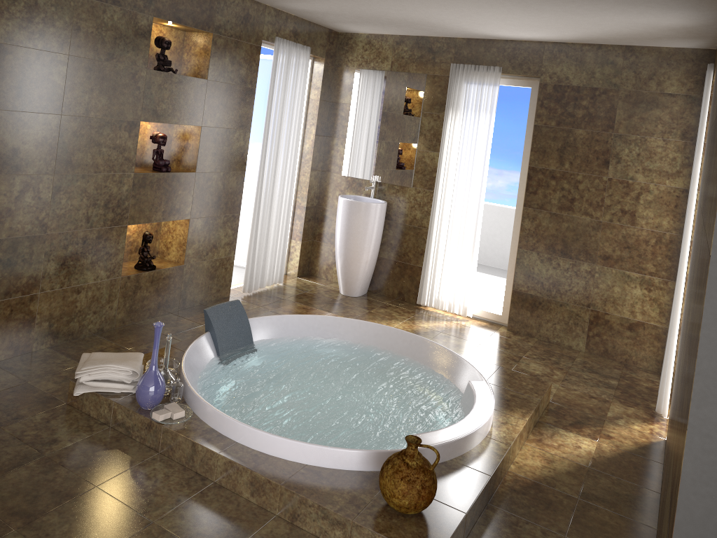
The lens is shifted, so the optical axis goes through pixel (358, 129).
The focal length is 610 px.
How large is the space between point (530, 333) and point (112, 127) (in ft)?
12.1

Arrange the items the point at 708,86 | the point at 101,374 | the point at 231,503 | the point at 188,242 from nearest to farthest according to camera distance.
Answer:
1. the point at 231,503
2. the point at 101,374
3. the point at 708,86
4. the point at 188,242

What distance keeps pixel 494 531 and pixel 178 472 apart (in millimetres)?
1360

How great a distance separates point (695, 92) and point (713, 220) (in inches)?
149

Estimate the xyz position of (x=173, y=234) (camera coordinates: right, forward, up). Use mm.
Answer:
(-1433, 4700, -812)

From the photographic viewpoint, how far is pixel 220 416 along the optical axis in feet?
9.07

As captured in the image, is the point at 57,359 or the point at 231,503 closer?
the point at 231,503

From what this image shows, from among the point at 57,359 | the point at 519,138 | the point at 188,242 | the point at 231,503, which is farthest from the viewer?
the point at 519,138

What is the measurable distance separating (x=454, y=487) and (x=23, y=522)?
1.67m

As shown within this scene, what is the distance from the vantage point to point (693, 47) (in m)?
4.60

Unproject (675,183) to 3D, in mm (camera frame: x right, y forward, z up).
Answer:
(2429, 4640, -415)

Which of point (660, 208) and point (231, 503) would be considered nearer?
point (231, 503)

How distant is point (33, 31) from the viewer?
3.39 metres

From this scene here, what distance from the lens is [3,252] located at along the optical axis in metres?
3.39

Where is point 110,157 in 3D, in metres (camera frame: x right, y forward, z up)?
(-1.61, 3.94, -0.18)

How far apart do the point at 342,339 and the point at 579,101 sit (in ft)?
8.85

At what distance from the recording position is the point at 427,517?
234 centimetres

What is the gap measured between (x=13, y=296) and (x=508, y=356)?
3389mm

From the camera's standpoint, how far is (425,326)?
198 inches

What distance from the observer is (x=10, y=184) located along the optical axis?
3378mm

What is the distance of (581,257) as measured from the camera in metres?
4.94

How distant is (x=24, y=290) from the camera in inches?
139

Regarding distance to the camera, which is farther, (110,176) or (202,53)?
(202,53)
